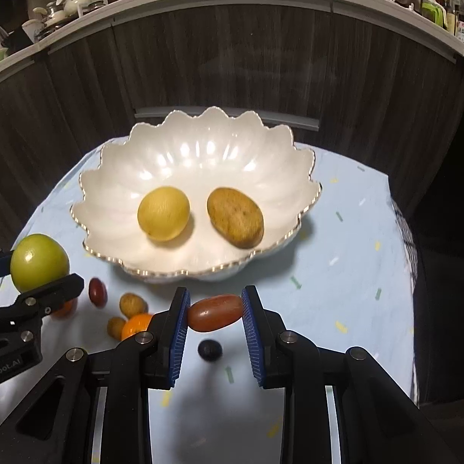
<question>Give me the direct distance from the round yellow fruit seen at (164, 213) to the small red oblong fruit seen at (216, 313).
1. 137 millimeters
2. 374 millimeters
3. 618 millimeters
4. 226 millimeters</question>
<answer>1</answer>
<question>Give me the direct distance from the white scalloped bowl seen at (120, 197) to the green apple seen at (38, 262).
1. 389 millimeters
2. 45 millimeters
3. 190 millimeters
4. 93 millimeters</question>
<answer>3</answer>
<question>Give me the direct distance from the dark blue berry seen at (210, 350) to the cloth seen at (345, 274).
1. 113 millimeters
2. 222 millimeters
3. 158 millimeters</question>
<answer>3</answer>
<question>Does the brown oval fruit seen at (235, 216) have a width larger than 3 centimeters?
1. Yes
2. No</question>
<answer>1</answer>
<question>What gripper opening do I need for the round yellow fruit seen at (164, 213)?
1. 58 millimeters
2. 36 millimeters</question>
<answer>1</answer>
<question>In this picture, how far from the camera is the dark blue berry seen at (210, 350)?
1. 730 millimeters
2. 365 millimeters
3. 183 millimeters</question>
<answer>3</answer>
